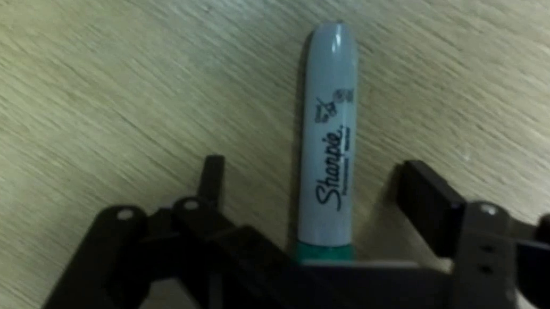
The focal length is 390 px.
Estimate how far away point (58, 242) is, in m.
0.169
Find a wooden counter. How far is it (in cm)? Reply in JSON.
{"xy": [49, 80], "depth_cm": 16.2}
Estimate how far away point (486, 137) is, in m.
0.165
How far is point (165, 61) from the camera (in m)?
0.162
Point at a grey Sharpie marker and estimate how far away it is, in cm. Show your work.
Position in the image: (328, 133)
Opposite edges: (301, 141), (354, 142)
Size in the image = sqrt((354 - 301)^2 + (142 - 141)^2) = 53 px
Real size: about 2.1 cm
Depth = focal length * real size / size in the image = 390 * 2.1 / 53 = 15.5 cm
